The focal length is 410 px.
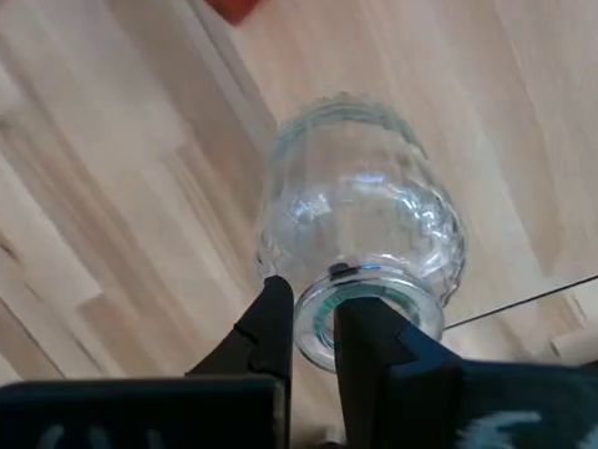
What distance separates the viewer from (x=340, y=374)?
0.294 feet

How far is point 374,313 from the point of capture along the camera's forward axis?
0.08 metres

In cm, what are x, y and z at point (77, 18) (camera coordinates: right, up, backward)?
(-13.9, 12.9, -24.2)

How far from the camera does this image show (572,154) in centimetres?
19.5

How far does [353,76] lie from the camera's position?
19.4 centimetres

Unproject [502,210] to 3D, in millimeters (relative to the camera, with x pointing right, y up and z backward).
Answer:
(99, 7, -206)

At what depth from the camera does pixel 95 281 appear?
302mm

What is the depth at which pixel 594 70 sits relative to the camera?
0.601ft

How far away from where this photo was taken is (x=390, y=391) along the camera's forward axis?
0.06 metres

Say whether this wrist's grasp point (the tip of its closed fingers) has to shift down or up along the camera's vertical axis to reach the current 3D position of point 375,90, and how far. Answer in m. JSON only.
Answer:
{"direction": "up", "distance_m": 0.082}

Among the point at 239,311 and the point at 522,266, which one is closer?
the point at 522,266

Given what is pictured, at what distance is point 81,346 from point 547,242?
0.34m

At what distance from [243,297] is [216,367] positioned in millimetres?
235

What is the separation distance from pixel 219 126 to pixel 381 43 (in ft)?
0.37

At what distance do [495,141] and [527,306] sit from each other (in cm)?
12.7

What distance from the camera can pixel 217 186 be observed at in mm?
267

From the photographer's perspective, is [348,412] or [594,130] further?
[594,130]

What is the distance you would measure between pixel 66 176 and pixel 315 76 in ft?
0.64

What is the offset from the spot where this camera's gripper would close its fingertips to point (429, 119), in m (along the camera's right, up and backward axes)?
(0.059, 0.069, -0.087)

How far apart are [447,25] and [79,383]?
0.20 m

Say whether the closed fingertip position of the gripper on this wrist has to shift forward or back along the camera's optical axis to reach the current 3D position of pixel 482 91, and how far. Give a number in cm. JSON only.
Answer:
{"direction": "forward", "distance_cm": 8.1}

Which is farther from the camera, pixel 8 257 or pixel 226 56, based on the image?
pixel 8 257

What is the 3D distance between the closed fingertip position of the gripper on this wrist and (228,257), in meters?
0.18

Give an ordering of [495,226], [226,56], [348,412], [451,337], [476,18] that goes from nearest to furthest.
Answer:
[348,412], [476,18], [495,226], [226,56], [451,337]

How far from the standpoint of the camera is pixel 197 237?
0.28 metres

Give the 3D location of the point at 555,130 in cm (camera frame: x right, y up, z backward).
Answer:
(11.6, 4.3, -19.2)

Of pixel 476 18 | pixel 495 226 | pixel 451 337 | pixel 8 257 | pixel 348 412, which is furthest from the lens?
pixel 8 257
